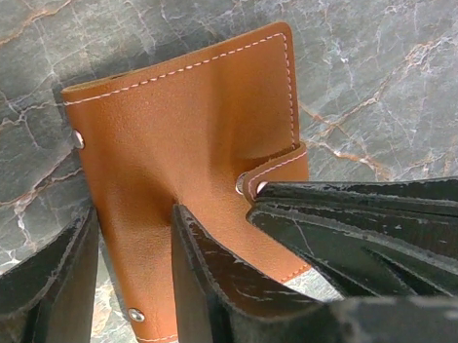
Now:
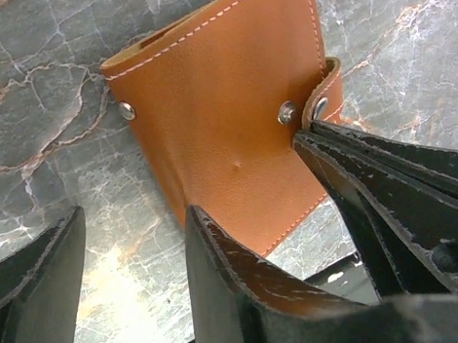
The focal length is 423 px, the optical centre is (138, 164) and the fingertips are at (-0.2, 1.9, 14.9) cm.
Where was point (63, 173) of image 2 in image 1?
[56, 209]
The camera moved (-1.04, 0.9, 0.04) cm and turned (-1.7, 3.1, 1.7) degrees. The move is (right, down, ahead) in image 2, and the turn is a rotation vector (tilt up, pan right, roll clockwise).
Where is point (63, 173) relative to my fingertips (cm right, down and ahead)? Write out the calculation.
Match in image 1: (56, 209)
Lens distortion: small
With the camera's turn undone = (56, 209) rotated by (1.7, -3.1, -1.7) degrees = (33, 200)
Shift in x = 33 - 63 = -30 px
Pixels from centre = 33 - 138 = -105 px
Depth = (focal length * move right - pixels from centre * move ahead) / shift = (423 * (-1.04) - (-105) * 0.04) / (-30) = (-439.92 - (-4.2)) / (-30) = -435.72 / (-30) = 14.5 cm
Right of the camera = (x - centre x) * depth / focal length = (63 - 138) * 14.5 / 423 = -2.6 cm
Down from the camera = (y - centre y) * depth / focal length = (173 - 164) * 14.5 / 423 = 0.3 cm
From the fingertips = (right, down, depth) - fingertips = (-2.6, 0.3, 14.5) - (-0.2, 1.9, 14.9) = (-2.4, -1.6, -0.4) cm
Between the fingers? maybe
